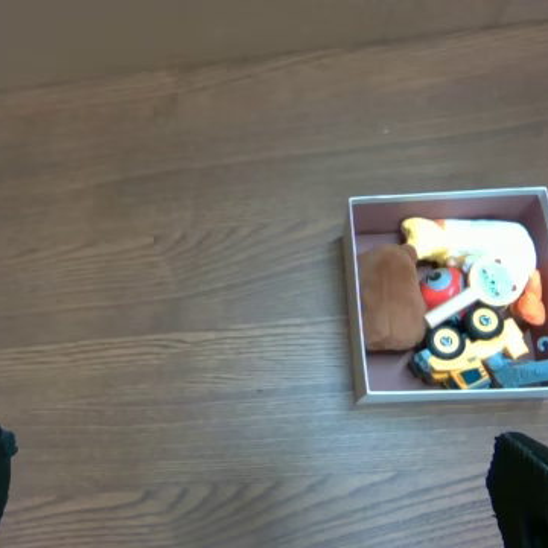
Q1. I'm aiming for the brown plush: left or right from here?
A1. right

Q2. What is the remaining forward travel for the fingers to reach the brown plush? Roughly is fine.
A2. ~333 mm

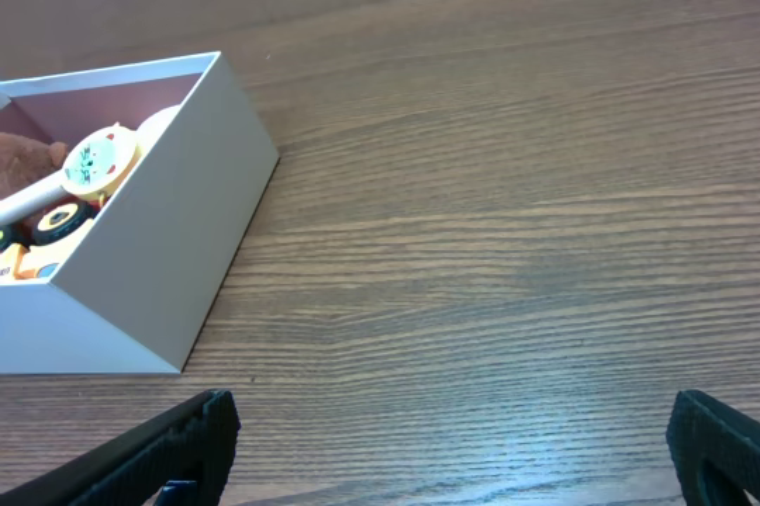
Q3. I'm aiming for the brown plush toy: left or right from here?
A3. left

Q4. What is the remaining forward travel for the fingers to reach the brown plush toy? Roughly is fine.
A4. ~233 mm

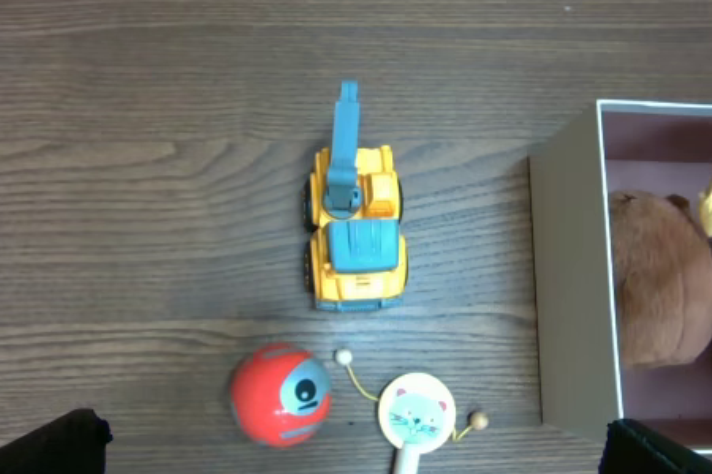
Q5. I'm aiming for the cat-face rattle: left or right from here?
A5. right

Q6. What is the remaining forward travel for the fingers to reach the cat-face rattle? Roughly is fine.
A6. ~182 mm

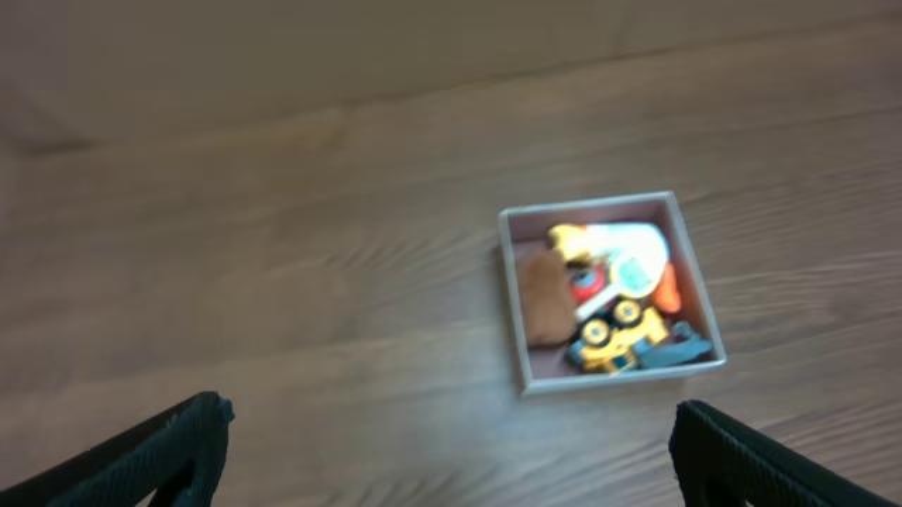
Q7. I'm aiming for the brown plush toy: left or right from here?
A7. right

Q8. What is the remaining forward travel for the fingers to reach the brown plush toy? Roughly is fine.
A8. ~337 mm

